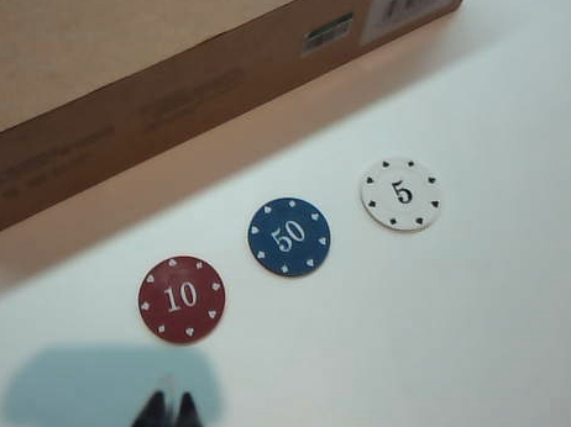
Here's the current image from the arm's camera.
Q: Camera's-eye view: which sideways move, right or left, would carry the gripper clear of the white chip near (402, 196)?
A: Left
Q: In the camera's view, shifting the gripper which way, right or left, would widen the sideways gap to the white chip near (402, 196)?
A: Left
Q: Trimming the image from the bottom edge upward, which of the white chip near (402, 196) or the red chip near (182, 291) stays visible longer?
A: The white chip
